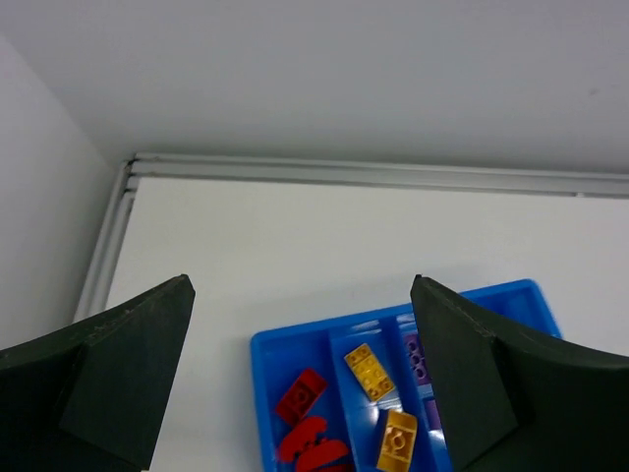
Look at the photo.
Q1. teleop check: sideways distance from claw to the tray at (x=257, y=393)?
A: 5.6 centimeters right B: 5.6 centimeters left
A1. B

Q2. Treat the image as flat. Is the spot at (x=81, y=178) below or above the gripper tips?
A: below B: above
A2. B

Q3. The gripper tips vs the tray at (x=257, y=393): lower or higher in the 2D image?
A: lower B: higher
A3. B

